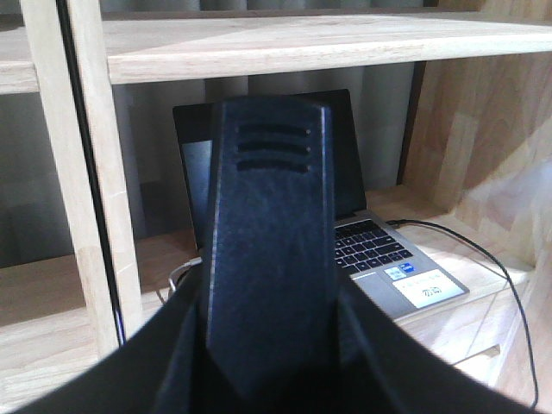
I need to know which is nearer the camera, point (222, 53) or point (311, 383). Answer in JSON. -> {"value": "point (311, 383)"}
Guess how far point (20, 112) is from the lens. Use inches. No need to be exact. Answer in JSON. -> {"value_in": 25}
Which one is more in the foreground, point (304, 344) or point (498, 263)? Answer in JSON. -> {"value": "point (304, 344)"}
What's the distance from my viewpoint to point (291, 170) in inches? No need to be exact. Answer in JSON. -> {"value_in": 4}
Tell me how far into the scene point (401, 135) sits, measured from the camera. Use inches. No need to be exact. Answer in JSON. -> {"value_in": 36}
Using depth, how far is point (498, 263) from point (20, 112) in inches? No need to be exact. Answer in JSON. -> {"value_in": 29}
